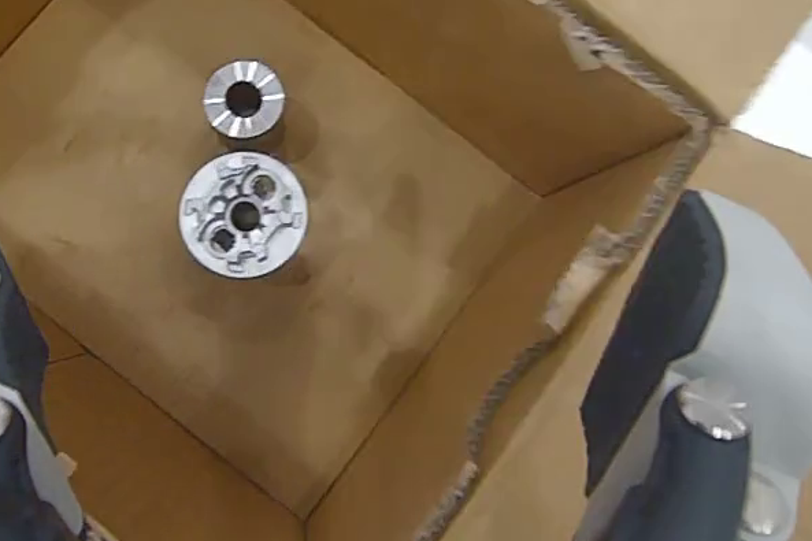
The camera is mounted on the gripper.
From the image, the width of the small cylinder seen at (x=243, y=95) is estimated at 39 millimeters.
